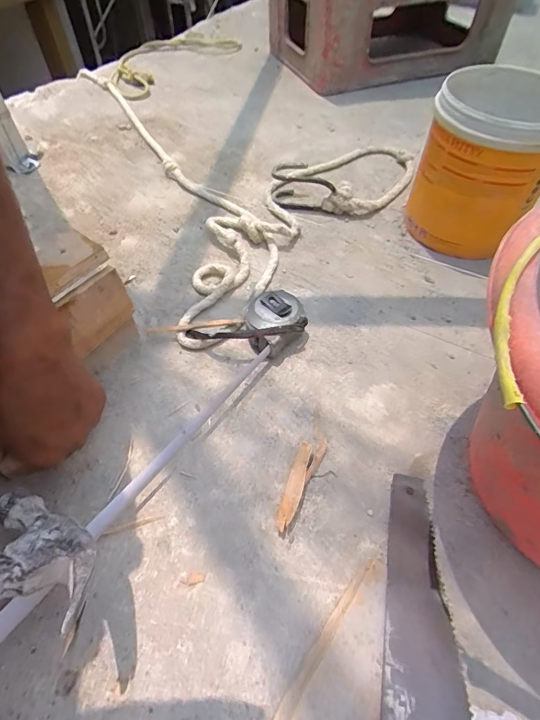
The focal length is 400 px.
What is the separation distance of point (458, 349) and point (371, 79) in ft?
2.221

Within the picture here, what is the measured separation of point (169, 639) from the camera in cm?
28.5

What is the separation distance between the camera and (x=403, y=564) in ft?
0.981

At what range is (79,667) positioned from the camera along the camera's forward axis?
275 mm

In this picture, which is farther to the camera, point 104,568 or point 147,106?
point 147,106

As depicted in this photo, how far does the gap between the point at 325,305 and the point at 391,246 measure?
5.67 inches

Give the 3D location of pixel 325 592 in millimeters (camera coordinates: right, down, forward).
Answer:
(41, 173, 301)

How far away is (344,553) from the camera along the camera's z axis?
1.033 ft

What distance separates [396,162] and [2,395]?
25.52 inches

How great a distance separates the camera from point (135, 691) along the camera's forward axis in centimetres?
26.9

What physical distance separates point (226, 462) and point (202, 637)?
12.9cm

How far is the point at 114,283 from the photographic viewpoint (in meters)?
0.352

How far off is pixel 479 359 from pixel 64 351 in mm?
395

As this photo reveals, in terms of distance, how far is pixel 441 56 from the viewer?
0.818 meters

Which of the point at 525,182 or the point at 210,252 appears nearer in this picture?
the point at 525,182

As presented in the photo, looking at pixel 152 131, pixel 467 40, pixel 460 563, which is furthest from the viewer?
pixel 467 40

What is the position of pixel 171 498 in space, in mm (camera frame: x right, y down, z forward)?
(-83, 118, 343)

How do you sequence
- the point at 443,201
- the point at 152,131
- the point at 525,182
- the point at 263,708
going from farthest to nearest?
the point at 152,131
the point at 443,201
the point at 525,182
the point at 263,708

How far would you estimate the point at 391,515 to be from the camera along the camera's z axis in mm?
323

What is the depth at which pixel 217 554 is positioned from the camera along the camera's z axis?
31.6 cm

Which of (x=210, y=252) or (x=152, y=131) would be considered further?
(x=152, y=131)

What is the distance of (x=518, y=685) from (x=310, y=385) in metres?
0.269

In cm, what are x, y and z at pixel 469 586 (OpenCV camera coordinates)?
(15.0, 17.0, 30.3)
